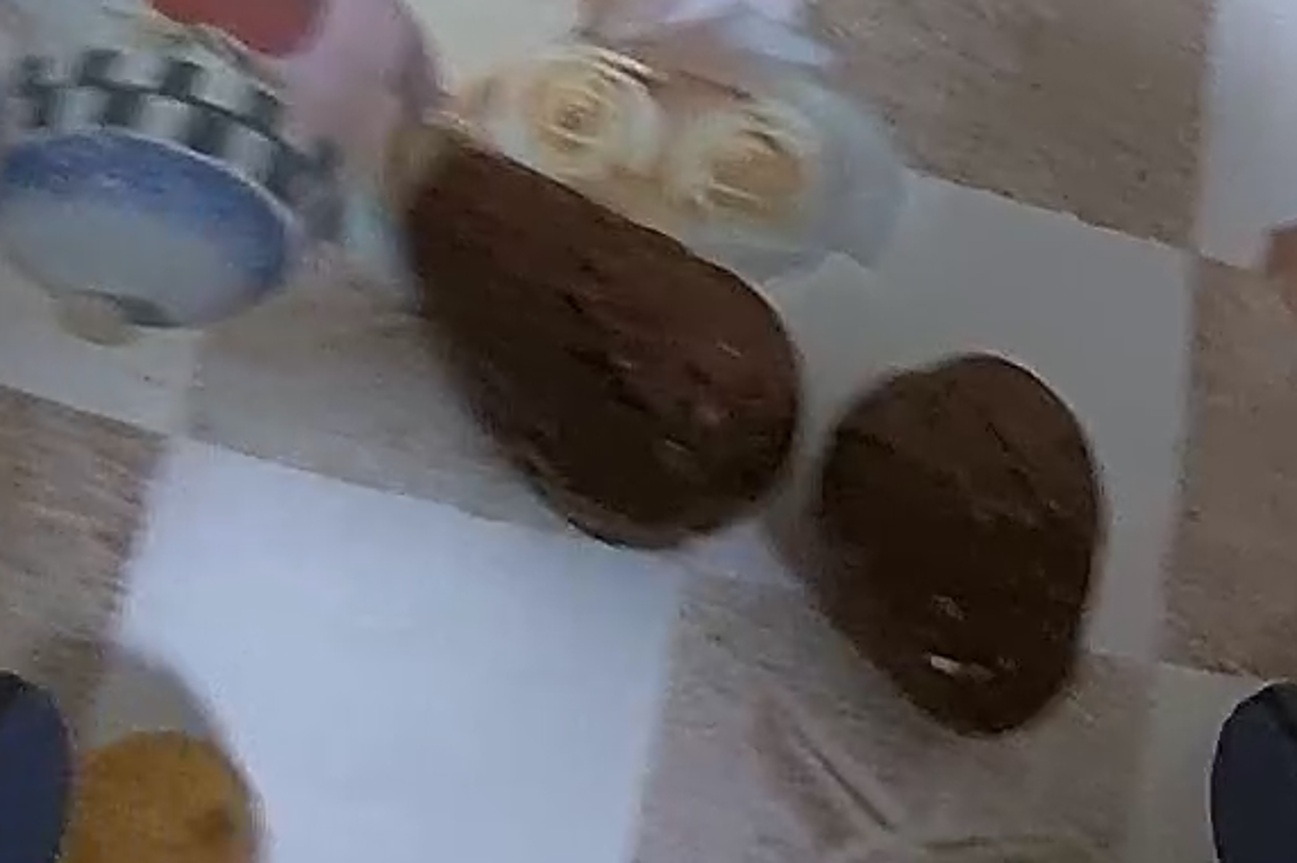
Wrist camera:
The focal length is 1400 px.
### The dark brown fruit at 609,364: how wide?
3.0 cm.

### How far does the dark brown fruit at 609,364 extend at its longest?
4.9 cm.

